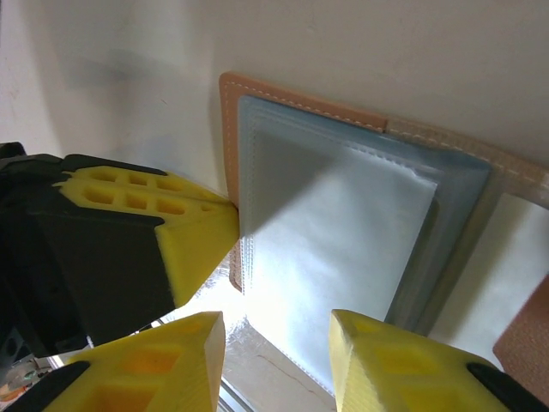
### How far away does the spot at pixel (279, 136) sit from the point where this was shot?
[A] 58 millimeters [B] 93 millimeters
B

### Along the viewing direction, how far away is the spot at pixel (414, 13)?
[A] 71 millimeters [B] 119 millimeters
A

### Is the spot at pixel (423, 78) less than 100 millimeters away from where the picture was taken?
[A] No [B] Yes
B

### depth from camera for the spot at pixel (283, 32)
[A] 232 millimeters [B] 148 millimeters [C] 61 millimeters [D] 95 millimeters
D

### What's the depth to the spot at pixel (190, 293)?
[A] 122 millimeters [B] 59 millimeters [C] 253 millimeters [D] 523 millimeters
A

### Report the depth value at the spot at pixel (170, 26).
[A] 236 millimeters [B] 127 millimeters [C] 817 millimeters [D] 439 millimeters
B

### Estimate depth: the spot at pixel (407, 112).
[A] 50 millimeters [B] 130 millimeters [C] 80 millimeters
C

